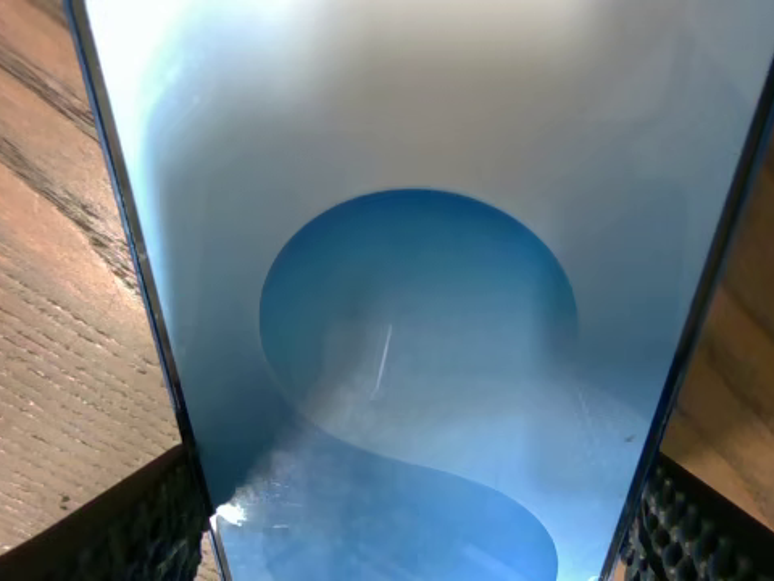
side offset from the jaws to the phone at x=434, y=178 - Right: 0.1 inches.
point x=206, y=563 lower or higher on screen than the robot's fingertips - Lower.
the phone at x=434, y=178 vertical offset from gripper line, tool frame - Up: 2.2 inches.
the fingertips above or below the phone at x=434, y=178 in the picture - Below.
